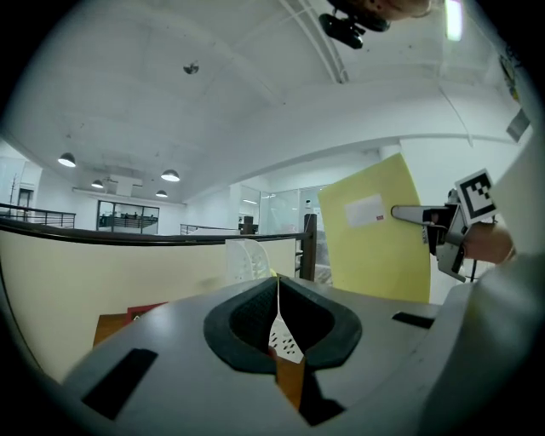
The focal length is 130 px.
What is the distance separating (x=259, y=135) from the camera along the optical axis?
2.411 m

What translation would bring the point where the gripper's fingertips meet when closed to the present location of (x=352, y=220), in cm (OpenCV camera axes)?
(18.4, -4.1, 18.1)

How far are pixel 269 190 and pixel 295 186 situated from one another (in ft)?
3.483

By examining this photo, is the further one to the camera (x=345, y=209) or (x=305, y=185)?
(x=305, y=185)

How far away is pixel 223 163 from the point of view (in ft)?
10.424

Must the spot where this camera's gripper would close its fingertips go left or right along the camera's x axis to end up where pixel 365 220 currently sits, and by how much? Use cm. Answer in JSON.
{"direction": "right", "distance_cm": 20.1}

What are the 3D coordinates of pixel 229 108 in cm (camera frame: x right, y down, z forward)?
(-100.2, -238.7, 226.2)

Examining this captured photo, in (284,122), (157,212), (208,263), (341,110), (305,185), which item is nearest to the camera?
(208,263)

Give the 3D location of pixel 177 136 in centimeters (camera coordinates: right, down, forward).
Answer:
(-277.7, -227.8, 279.8)

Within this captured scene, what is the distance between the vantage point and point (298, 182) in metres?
4.019

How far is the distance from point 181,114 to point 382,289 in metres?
4.040

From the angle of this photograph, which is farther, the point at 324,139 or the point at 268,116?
the point at 268,116

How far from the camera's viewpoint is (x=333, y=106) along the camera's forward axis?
4.877 feet

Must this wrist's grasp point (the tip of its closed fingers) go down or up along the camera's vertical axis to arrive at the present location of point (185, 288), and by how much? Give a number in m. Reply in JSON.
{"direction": "down", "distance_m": 0.249}

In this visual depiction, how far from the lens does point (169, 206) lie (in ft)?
15.774

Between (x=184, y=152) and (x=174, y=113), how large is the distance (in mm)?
1612

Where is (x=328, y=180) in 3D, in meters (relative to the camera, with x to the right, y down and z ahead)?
(1.531, -1.036, 3.451)

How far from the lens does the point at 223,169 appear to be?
3.138 m

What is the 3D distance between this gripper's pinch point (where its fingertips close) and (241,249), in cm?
24.8

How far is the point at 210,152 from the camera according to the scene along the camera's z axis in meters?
3.716

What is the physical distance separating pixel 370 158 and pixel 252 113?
314.3 cm

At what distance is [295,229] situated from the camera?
397.8 centimetres

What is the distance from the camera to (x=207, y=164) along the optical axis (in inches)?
152.39

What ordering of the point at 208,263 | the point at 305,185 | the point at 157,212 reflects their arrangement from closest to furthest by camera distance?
the point at 208,263, the point at 305,185, the point at 157,212

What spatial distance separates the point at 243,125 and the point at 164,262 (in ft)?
11.311

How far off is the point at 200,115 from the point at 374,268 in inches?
149.59

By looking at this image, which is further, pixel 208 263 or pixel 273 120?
pixel 273 120
